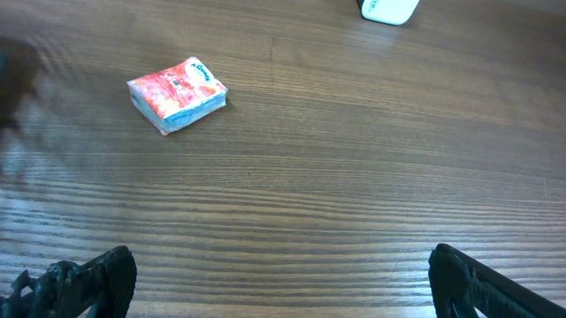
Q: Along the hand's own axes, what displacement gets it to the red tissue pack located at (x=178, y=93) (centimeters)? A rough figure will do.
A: left by 9, then up by 1, then forward by 18
